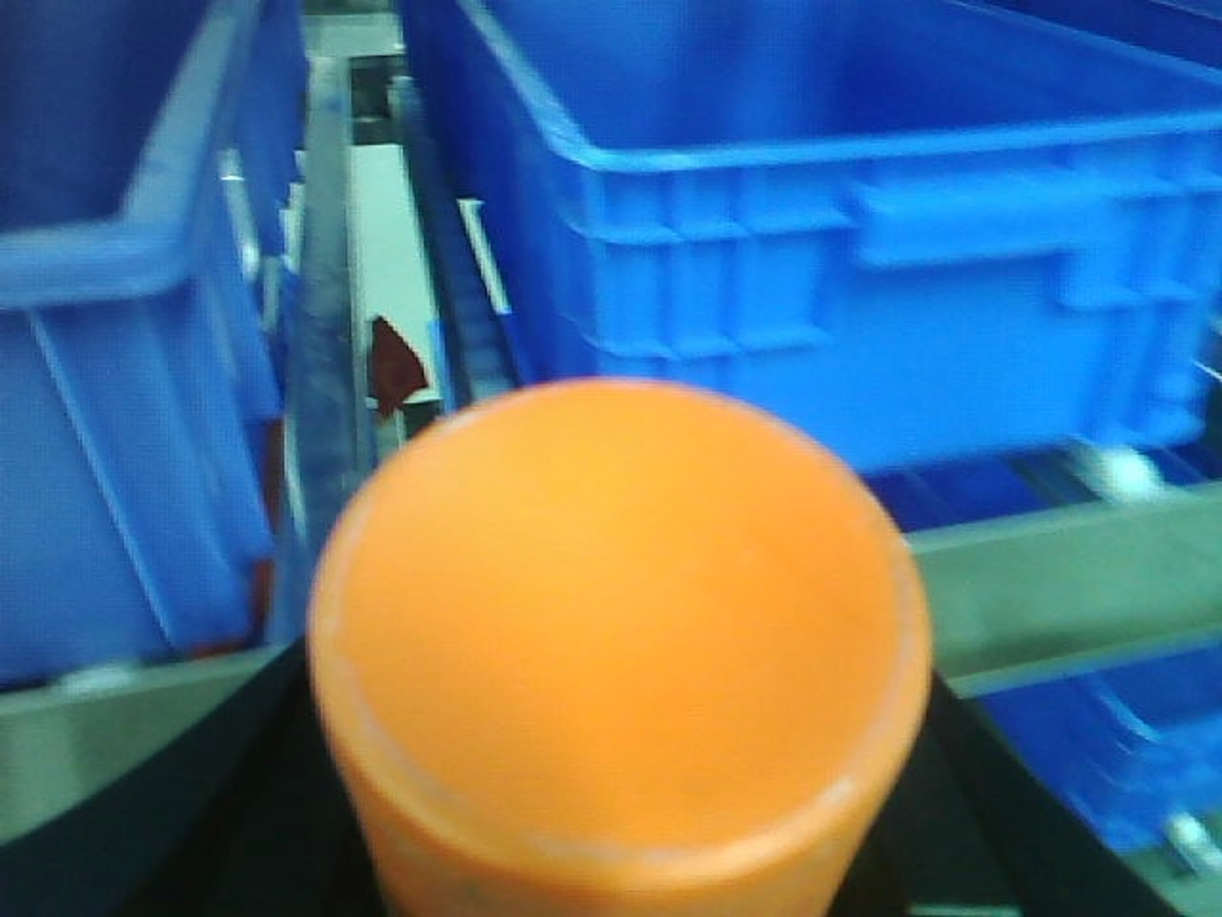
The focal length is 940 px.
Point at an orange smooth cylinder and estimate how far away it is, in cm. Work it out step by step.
Position in the image: (621, 621)
Edge pixels: (312, 648), (928, 648)
Span in pixels = 928 − 312 = 616 px
True span ≈ 4.9 cm
Distance from the camera = focal length × true span / span in pixels = 940 × 4.9 / 616 = 7.5 cm
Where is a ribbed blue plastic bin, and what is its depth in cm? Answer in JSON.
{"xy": [919, 228], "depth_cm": 37.7}
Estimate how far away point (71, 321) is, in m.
0.25
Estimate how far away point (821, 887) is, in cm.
7.1
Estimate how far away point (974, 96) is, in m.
0.59
